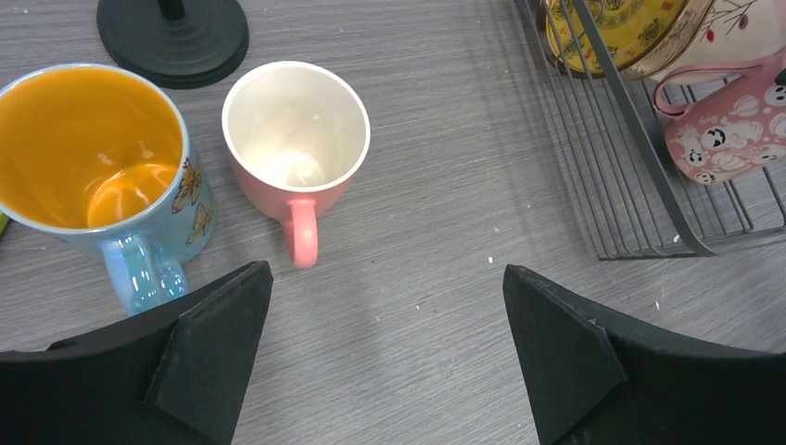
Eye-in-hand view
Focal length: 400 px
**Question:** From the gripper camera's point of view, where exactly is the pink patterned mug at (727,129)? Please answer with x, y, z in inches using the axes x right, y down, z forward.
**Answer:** (12.2, -3.4, 14.4)

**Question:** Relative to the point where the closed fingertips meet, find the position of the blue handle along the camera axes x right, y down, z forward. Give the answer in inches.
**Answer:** (-4.4, 0.2, 1.4)

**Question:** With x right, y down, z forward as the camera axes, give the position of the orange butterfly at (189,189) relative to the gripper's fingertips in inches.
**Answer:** (-4.0, -1.4, 2.2)

